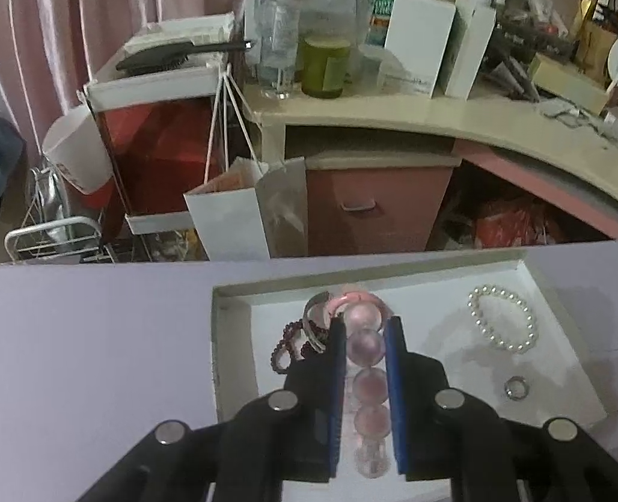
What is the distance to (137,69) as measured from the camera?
1.572 ft

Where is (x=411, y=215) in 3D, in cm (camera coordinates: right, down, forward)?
(21.7, -7.6, 76.3)

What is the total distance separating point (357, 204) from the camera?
28.01 inches

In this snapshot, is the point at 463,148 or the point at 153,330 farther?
the point at 463,148

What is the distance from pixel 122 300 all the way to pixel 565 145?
2.490ft

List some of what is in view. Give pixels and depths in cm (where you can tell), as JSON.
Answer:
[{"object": "little ring", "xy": [516, 386]}, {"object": "white tray", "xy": [566, 322], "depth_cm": 27.3}, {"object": "pearl bracelet", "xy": [503, 317]}]

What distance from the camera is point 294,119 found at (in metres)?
0.533

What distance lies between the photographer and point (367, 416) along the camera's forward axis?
116 mm

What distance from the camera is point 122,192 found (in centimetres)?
56.6

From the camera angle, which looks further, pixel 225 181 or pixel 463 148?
pixel 463 148

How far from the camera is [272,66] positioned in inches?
20.62

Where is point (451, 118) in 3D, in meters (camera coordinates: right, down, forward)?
(0.243, -0.232, 0.582)

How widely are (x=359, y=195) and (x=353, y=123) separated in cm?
17.8

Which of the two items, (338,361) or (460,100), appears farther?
(460,100)

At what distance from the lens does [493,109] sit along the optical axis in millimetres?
627

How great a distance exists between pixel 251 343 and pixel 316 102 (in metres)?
0.421

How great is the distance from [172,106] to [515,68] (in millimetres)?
754

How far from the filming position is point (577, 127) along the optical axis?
637 mm
